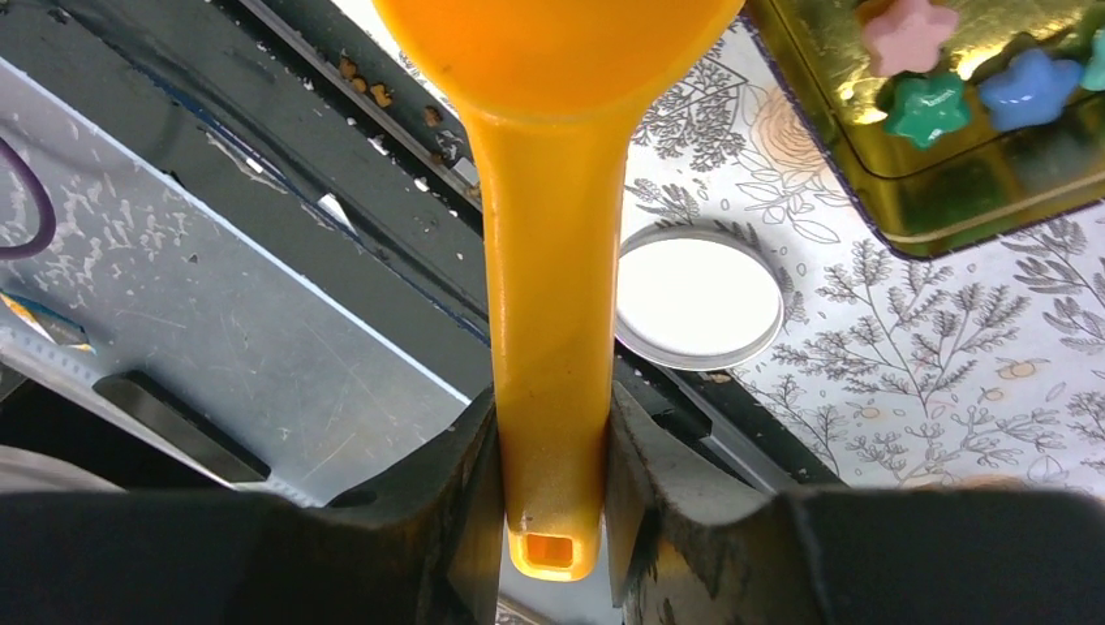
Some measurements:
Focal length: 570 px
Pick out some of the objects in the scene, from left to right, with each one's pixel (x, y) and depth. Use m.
1. white round lid: [695, 298]; 0.274 m
2. star-shaped plastic piece: [910, 35]; 0.162 m
3. star-shaped plastic piece: [925, 110]; 0.172 m
4. gold metal tray: [976, 184]; 0.176 m
5. star-shaped plastic piece: [1033, 90]; 0.163 m

